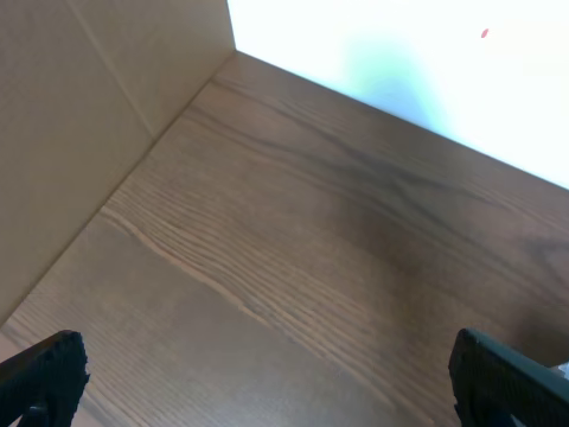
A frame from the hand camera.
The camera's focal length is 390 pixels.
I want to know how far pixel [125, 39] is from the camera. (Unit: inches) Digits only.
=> 17.2
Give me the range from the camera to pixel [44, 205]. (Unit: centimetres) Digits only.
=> 44.4
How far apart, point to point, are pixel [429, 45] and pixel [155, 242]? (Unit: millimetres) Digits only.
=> 423
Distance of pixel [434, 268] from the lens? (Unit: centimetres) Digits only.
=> 48.6
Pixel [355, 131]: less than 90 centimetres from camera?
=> Yes
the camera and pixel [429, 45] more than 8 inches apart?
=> Yes
